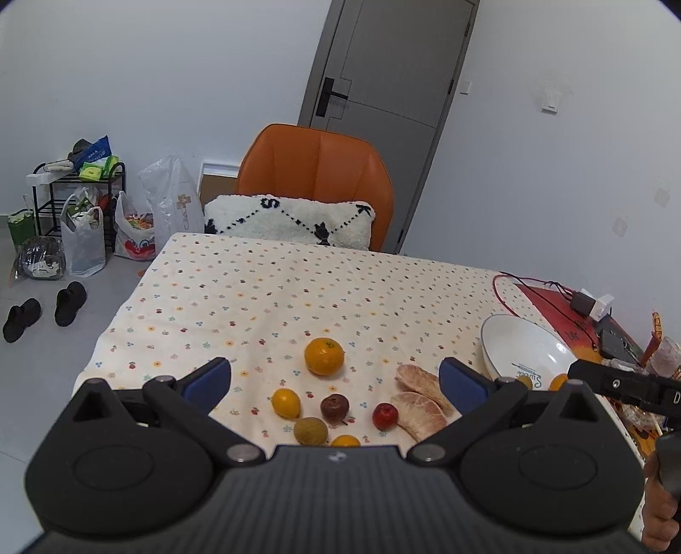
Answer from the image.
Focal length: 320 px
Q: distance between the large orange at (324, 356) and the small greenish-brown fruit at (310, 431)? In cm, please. About 8.3 cm.
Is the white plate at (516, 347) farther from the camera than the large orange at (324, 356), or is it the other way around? The white plate.
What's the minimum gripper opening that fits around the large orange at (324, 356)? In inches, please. About 1.5 in.
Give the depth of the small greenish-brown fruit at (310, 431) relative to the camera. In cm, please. About 23.3 cm.
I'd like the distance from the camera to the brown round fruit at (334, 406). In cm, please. About 26.0 cm.
